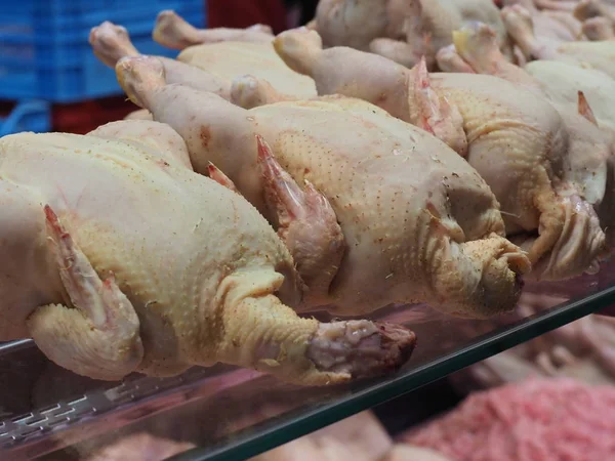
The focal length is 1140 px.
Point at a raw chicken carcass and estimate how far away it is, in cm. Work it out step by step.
Position in the image: (360, 190)
Edge pixels: (117, 67), (520, 288)
Span in the image = √((520 - 117)² + (288 - 67)²) = 460 px
True span ≈ 36.0 cm
Depth = focal length × true span / span in the image = 1140 × 36.0 / 460 = 89.2 cm
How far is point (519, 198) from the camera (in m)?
0.982
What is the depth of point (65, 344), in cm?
77.1
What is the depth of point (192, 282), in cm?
78.1
